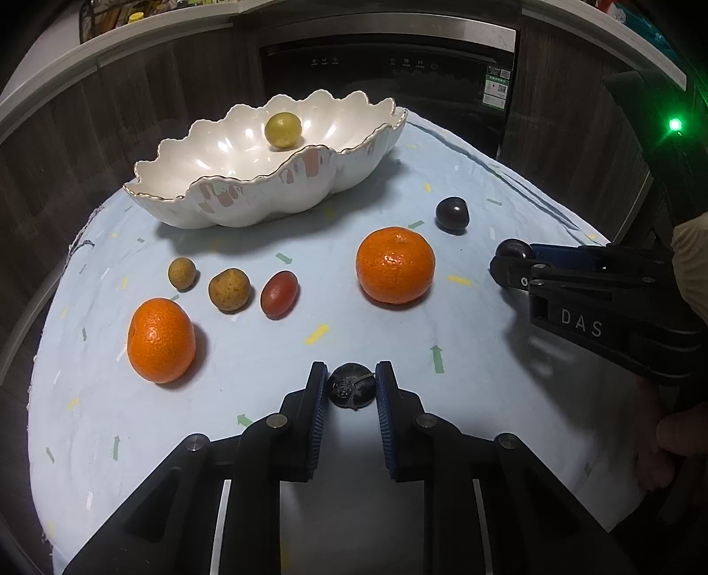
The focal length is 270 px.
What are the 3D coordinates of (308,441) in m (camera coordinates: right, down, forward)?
(-0.011, 0.040, 0.071)

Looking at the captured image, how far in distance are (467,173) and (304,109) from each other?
0.232 m

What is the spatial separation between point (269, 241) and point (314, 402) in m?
0.147

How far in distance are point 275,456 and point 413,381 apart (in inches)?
3.17

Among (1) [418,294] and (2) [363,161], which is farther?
(2) [363,161]

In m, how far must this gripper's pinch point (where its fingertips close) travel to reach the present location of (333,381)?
0.014

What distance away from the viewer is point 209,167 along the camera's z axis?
28.2 cm

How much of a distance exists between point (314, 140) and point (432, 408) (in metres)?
0.332

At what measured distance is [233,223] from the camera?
176 mm

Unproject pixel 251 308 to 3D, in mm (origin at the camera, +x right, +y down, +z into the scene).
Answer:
(-59, 4, 159)

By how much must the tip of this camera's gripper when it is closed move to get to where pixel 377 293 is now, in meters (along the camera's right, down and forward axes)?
(0.016, -0.039, 0.013)

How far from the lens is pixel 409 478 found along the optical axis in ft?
0.202

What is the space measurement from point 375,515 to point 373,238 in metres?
0.137

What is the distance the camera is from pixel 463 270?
0.168m

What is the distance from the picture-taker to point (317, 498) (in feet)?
0.309

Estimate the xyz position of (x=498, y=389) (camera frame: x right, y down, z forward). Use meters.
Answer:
(0.076, 0.044, 0.117)

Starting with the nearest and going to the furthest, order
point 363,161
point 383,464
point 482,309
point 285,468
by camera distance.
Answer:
point 285,468 → point 383,464 → point 482,309 → point 363,161

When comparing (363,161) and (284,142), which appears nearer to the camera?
(363,161)

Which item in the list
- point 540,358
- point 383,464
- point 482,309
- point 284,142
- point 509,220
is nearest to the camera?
point 383,464

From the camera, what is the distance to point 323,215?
0.214 metres

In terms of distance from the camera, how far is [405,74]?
0.380 m

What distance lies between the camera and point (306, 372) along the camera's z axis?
13.3 centimetres

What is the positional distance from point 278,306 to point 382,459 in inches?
3.80

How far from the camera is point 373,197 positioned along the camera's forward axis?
8.96 inches

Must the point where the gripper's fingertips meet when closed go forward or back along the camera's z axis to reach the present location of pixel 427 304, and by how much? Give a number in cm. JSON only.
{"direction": "forward", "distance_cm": 2.3}

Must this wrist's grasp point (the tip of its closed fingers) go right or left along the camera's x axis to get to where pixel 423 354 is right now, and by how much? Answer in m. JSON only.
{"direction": "right", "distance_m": 0.039}

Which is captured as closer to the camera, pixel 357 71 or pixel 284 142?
pixel 284 142
